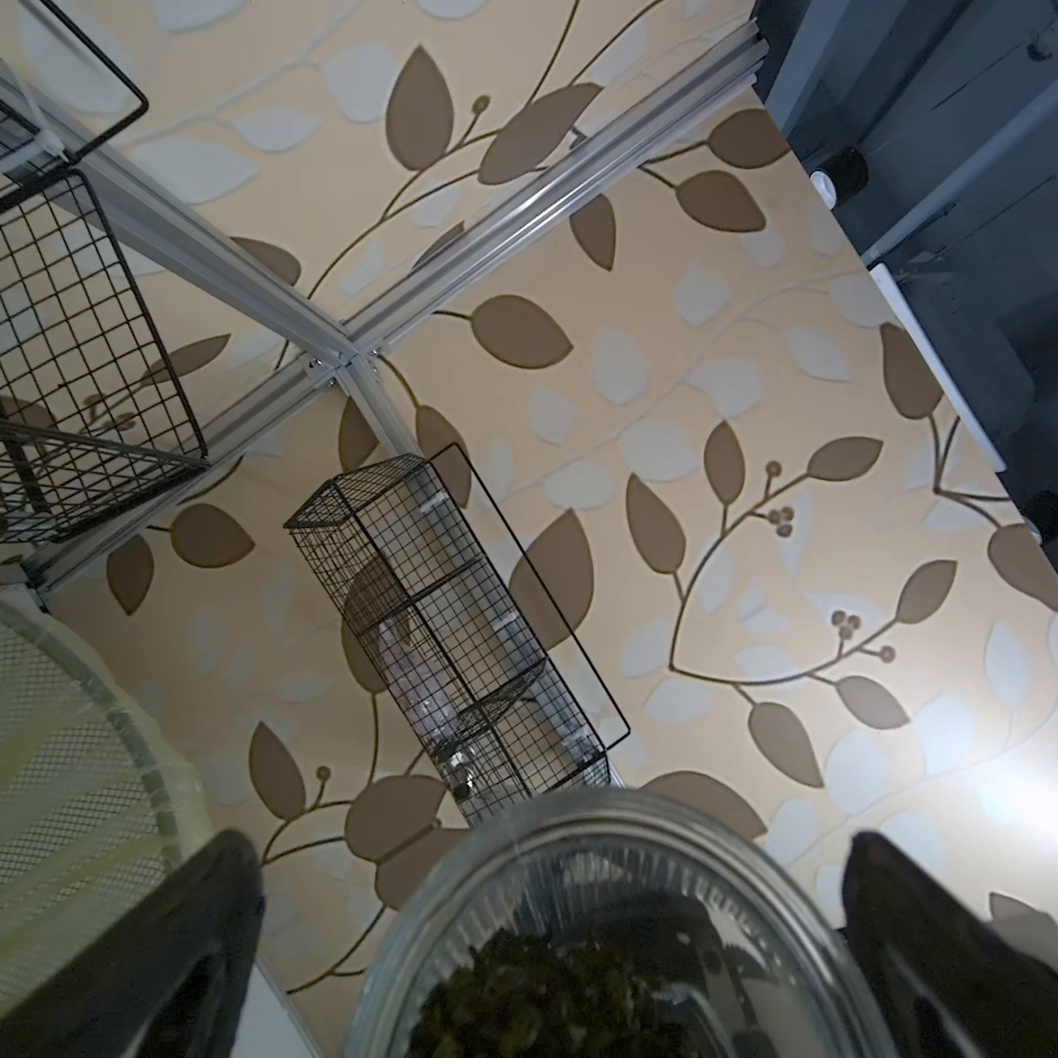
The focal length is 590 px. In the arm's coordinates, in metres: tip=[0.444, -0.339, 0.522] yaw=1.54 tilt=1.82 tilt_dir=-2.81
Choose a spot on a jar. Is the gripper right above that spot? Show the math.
Jar: pixel (622, 870)
Where the gripper would land: (552, 861)
Error right in the image ≈ 0.009 m
Error up in the image ≈ 0.003 m
Image right, in the arm's axes = (cos(yaw), sin(yaw)) = (cos(1.54), sin(1.54)) = (0.031, 1.000)
Image up, in the arm's axes = (-sin(yaw), cos(yaw)) = (-1.000, 0.031)
Move = error right × image right + error up × image up = 0.009 × (0.031, 1.000) + 0.003 × (-1.000, 0.031) = (-0.003, 0.009) m
Goal = tip + move = (0.444, -0.339) + (-0.003, 0.009) = (0.441, -0.330) m
Length of the move = √((-0.003)² + 0.009²) = 0.009 m
Lined up (within 0.02 m)? 0.009 < 0.02, so yes
